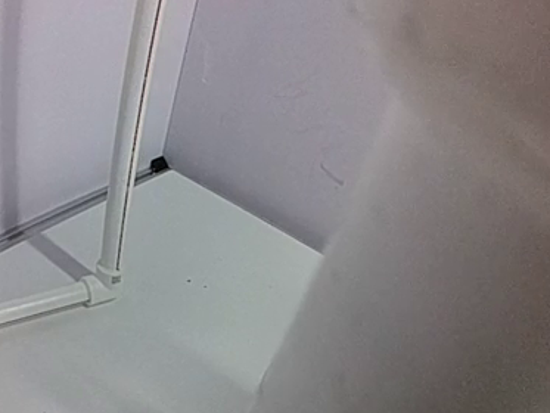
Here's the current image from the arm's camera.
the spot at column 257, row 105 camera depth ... 78.3 cm.
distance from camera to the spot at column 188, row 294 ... 60.9 cm.
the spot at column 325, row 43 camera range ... 70.0 cm.
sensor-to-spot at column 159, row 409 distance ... 45.5 cm.
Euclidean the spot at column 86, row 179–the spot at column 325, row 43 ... 40.5 cm.
